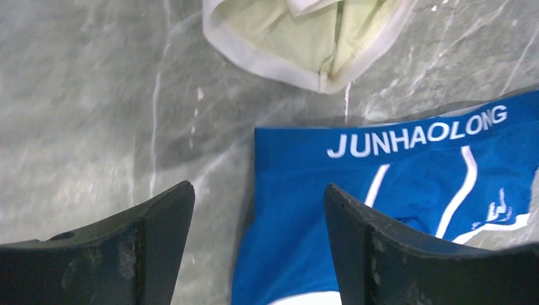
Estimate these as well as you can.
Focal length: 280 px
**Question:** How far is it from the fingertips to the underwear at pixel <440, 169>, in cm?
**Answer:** 18.7

